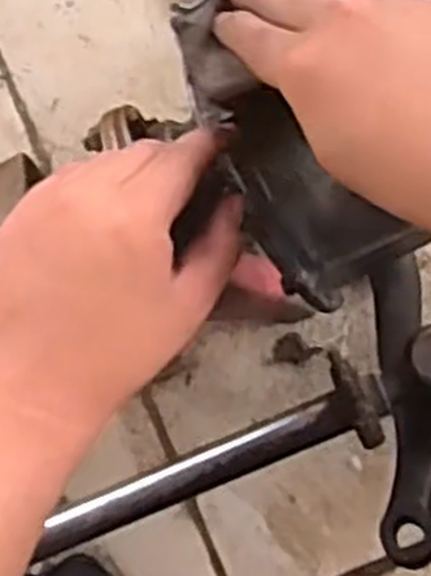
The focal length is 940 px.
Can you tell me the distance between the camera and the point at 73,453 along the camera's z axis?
41.1cm

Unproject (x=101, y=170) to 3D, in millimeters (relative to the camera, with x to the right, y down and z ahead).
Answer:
(-52, -53, 425)

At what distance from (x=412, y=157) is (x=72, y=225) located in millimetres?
147

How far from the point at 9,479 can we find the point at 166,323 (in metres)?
0.092

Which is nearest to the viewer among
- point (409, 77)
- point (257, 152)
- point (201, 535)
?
point (409, 77)

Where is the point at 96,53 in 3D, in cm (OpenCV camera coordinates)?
(-11.3, -22.2, 87.2)

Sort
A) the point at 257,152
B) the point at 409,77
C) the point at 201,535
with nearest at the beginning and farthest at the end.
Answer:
1. the point at 409,77
2. the point at 257,152
3. the point at 201,535

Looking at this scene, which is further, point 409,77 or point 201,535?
point 201,535

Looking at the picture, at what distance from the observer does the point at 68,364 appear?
0.406 metres

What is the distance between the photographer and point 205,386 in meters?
0.877

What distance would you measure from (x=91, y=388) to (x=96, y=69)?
528 millimetres

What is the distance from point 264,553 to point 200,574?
0.192 ft

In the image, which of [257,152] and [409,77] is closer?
[409,77]

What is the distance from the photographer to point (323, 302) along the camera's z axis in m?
0.541

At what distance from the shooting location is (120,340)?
1.353ft

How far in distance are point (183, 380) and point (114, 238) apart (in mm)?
491

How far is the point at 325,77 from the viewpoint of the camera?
0.360 metres

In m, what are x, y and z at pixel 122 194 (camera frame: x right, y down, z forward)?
(-0.041, -0.041, 0.408)

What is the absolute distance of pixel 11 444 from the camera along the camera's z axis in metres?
0.400

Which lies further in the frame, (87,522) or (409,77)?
(87,522)

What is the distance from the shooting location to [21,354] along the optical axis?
409 millimetres

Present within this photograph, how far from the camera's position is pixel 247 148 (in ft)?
1.561
